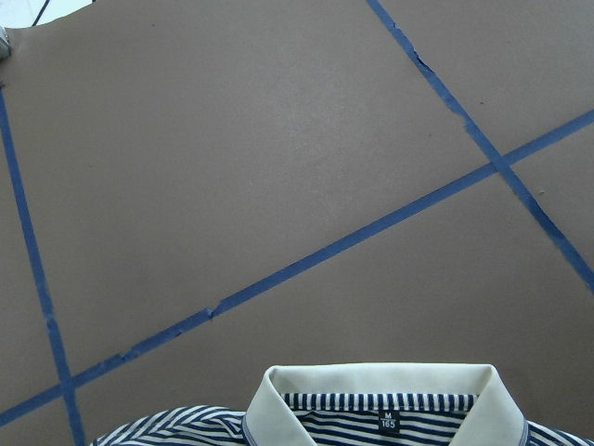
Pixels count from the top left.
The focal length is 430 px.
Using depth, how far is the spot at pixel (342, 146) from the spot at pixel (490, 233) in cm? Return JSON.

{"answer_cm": 14.3}

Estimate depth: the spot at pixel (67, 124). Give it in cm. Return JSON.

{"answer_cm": 43.6}

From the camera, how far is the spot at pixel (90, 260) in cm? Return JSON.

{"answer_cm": 37.6}

